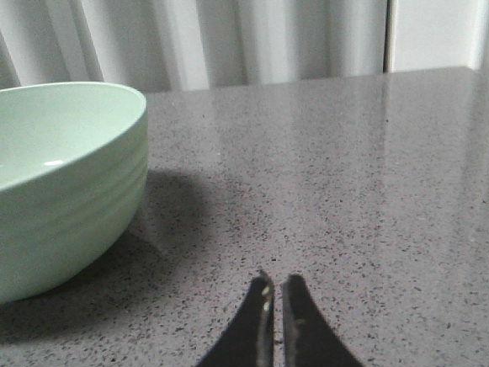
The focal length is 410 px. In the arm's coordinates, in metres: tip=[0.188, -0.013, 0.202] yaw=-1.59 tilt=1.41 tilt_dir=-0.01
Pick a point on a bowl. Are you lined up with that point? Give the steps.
Bowl: at (73, 138)
Going straight down, the gripper lands: below the image
Gap right in the image: about -0.162 m
Gap up in the image: about 0.234 m
Image right, in the arm's axes = (cos(yaw), sin(yaw)) = (cos(-1.59), sin(-1.59)) = (-0.019, -1.000)
Image up, in the arm's axes = (-sin(yaw), cos(yaw)) = (1.000, -0.019)
Move = gap right * image right + gap up * image up = -0.162 * (-0.019, -1.000) + 0.234 * (1.000, -0.019) = (0.237, 0.158) m
New position = tip + move = (0.188, -0.013) + (0.237, 0.158) = (0.425, 0.145) m
Distance to move = sqrt(0.237^2 + 0.158^2) = 0.285 m
Lined up (within 0.02 m)? 0.285 >= 0.02, so no
